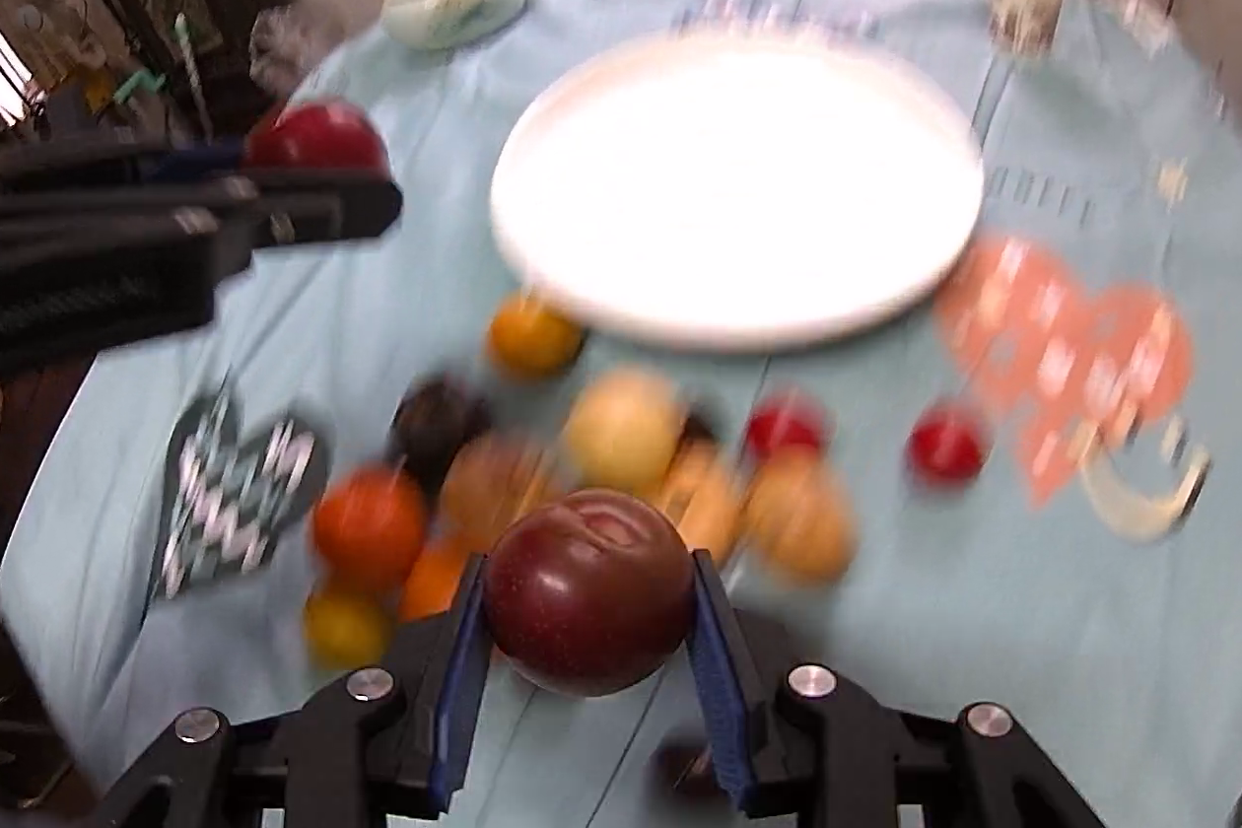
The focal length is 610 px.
Input: Pulled directly away from the camera, would the paper cup @ 1014,23 lead the way ahead of the red round fruit @ 587,587?
Output: yes
Input: After img = np.fliplr(img), which side of the red round fruit @ 587,587 is the paper cup @ 1014,23 on, right or left?
Output: left
Input: Wiping the photo from its right edge toward its left edge, which gets reached sooner, the red round fruit @ 587,587 or the paper cup @ 1014,23?
Output: the paper cup
Input: Pulled directly away from the camera, would the paper cup @ 1014,23 lead the way ahead of the red round fruit @ 587,587?
Output: yes
